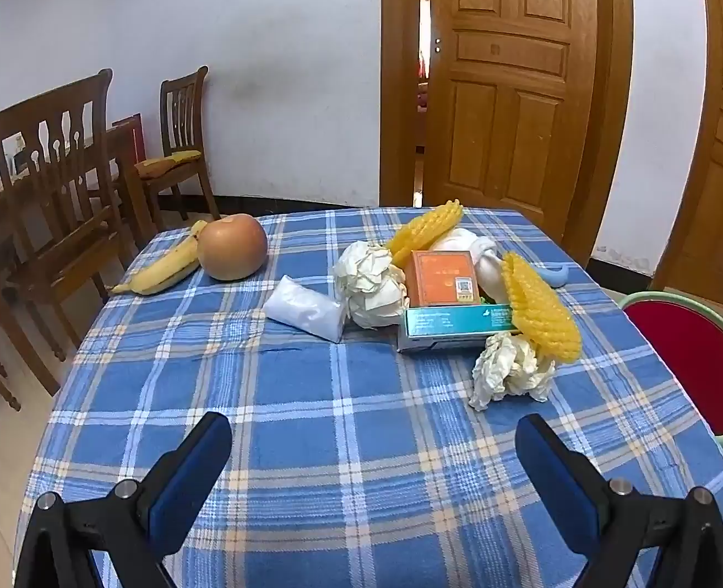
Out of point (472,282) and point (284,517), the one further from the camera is point (472,282).
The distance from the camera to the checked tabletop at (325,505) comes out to 158mm.
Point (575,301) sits 298mm from the camera.
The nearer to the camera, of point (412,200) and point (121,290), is point (121,290).
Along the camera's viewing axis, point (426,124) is 1569mm out.
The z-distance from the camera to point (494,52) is 1167mm.
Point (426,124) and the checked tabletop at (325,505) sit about 1758mm from each other.
